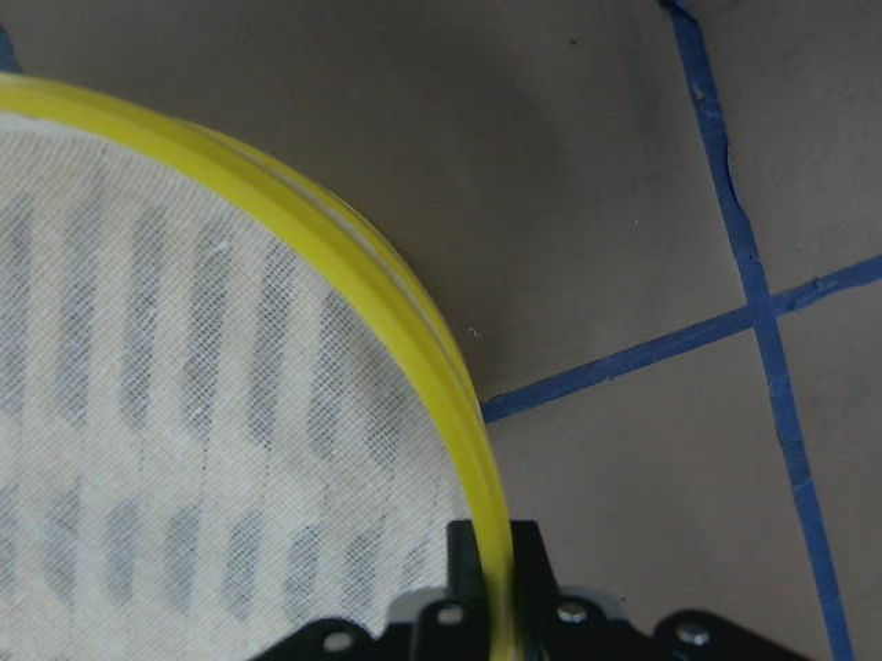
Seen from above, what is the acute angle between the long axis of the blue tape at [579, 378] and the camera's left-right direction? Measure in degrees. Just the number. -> 20
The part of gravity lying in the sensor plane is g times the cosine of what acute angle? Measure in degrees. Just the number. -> 77
